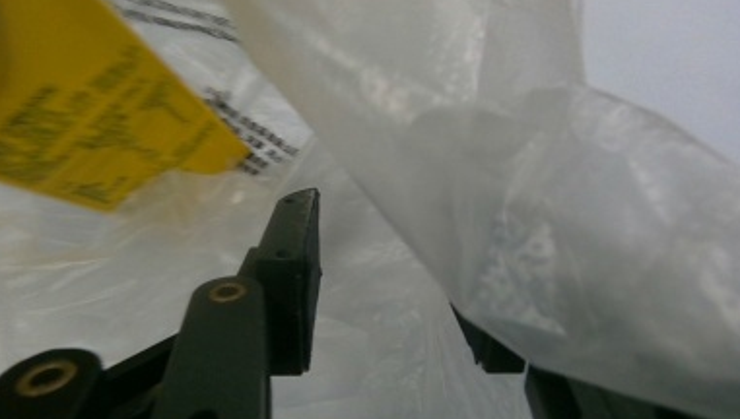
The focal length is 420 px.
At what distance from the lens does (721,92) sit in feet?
0.480

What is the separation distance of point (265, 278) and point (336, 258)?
0.059 metres

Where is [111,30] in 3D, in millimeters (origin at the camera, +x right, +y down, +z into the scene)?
(-51, -36, 81)

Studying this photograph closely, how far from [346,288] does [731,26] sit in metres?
0.161

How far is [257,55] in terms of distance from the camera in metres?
0.165

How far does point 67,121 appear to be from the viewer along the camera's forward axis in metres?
0.087

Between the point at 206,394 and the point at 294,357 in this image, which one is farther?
the point at 294,357

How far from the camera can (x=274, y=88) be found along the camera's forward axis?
0.161m

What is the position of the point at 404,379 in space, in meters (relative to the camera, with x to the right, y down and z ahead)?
(0.010, 0.048, 0.119)

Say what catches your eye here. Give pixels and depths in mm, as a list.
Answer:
- yellow box (65, 105): 85 mm

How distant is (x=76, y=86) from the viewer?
0.083 m

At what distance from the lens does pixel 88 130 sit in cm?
9.4

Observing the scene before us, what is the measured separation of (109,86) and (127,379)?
2.50 inches

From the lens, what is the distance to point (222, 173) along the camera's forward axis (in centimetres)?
14.4

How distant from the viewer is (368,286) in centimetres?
13.0

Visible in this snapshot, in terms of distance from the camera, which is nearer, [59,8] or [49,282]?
[59,8]

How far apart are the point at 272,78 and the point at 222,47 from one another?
2.4cm
